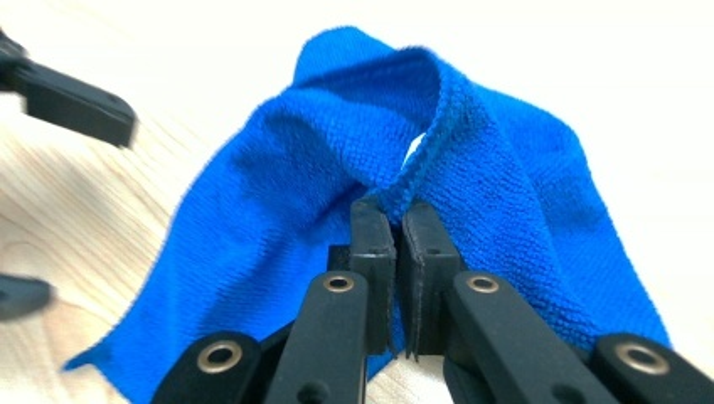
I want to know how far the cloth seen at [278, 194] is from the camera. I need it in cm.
13.7 cm
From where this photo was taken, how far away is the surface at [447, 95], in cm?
9.9 cm
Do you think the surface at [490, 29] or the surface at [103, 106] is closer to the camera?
the surface at [103, 106]
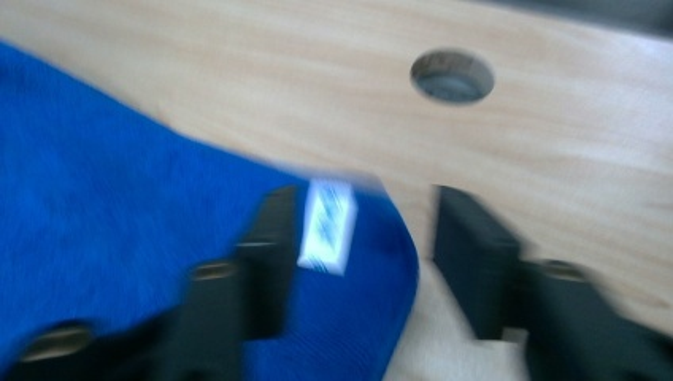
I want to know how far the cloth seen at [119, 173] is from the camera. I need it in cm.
17.8 cm
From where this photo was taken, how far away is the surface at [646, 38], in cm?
21.7 cm
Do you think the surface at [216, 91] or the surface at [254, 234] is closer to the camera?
the surface at [254, 234]
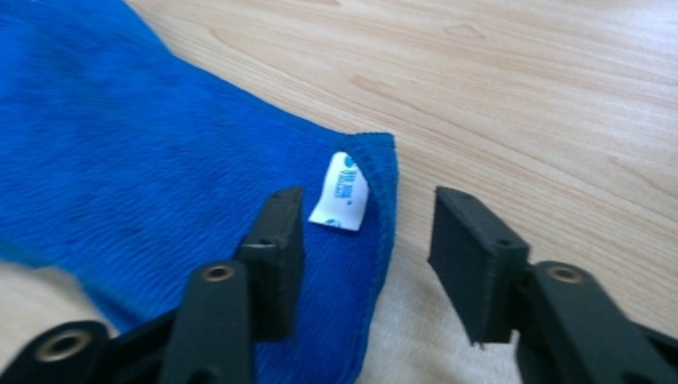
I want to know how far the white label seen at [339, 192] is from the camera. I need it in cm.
12.1 cm
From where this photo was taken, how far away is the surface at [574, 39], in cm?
17.9 cm
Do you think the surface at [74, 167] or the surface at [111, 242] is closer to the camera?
the surface at [111, 242]
